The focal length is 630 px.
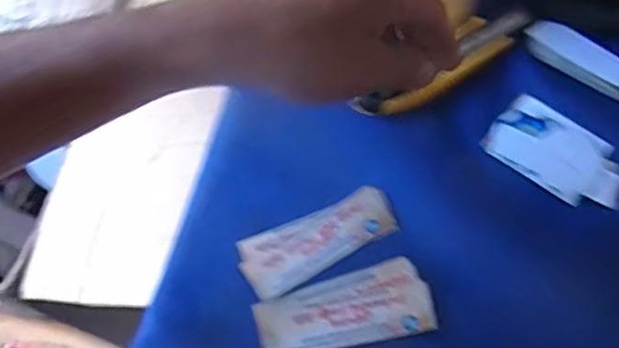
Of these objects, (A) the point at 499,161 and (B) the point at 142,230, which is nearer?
(A) the point at 499,161

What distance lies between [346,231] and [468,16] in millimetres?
185

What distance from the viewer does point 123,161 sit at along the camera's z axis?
1.782 ft

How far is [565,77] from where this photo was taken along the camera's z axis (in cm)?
44.8

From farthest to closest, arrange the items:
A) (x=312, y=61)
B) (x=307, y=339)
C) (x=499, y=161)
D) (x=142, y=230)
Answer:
(x=142, y=230), (x=499, y=161), (x=307, y=339), (x=312, y=61)

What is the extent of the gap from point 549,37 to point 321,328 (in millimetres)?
268

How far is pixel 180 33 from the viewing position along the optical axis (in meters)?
0.279

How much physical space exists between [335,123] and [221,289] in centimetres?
14.0

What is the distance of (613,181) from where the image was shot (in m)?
0.417

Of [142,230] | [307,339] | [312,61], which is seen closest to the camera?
[312,61]

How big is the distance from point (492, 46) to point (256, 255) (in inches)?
8.90

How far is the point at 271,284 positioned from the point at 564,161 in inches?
8.47

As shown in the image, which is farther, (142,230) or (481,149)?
(142,230)

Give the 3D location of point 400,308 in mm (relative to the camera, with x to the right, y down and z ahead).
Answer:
(57, 84, 392)

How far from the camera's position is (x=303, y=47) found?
291mm

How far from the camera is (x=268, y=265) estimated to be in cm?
41.1

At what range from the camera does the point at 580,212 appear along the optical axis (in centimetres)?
41.1

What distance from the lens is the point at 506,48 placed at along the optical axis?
17.92 inches

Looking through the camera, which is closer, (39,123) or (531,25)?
(39,123)

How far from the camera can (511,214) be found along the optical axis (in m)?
0.421

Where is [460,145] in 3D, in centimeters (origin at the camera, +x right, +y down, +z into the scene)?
(10.6, -2.0, 44.0)

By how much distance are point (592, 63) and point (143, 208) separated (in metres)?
0.365

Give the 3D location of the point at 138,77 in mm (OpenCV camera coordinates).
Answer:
(-79, -45, 303)
